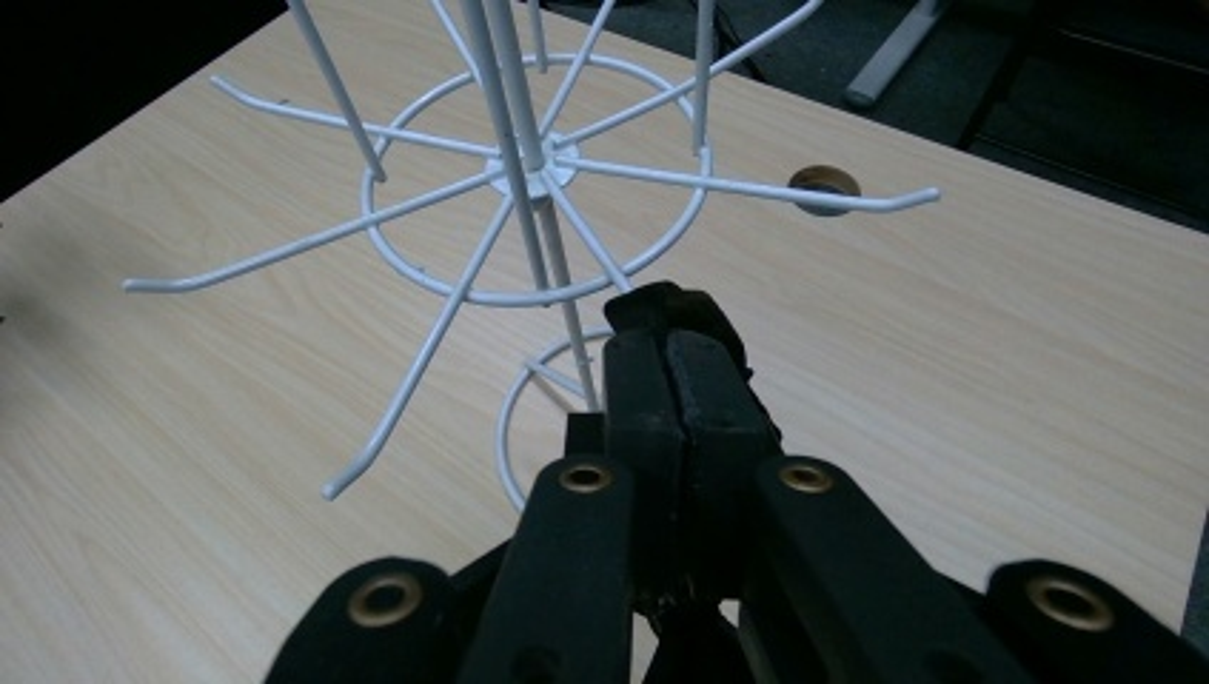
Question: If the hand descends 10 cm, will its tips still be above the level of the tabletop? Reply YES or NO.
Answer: YES

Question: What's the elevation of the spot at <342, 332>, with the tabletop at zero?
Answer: around 0.0 cm

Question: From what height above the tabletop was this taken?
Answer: around 33.2 cm

